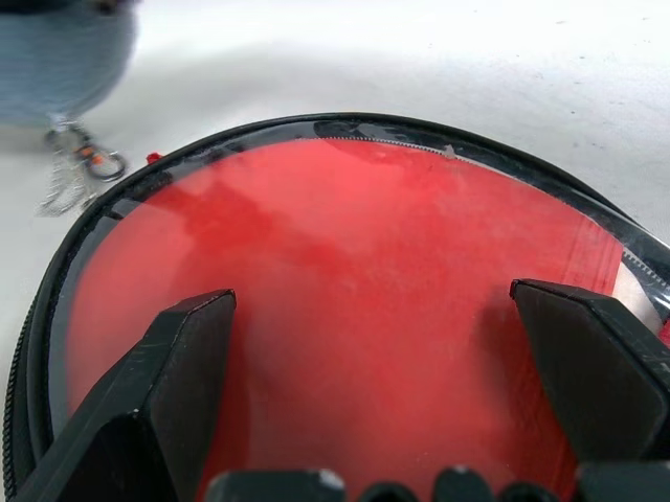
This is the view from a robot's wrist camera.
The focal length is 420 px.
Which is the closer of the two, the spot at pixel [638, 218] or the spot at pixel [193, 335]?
The spot at pixel [193, 335]

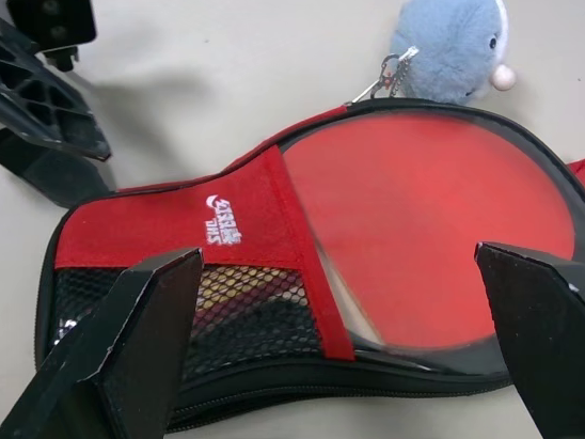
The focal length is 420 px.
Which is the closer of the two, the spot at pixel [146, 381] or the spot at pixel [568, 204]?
The spot at pixel [146, 381]

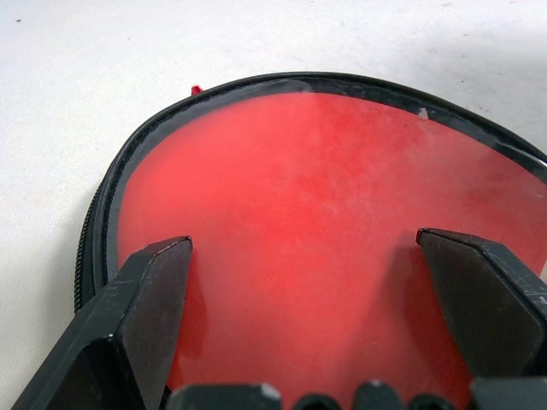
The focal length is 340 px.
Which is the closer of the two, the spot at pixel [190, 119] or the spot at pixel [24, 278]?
The spot at pixel [24, 278]

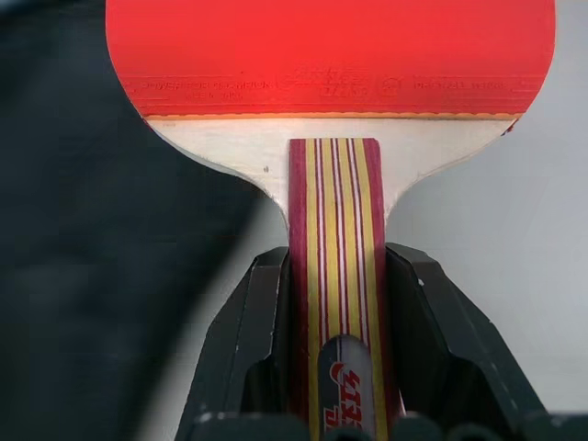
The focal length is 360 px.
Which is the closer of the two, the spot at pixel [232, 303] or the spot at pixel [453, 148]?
The spot at pixel [232, 303]

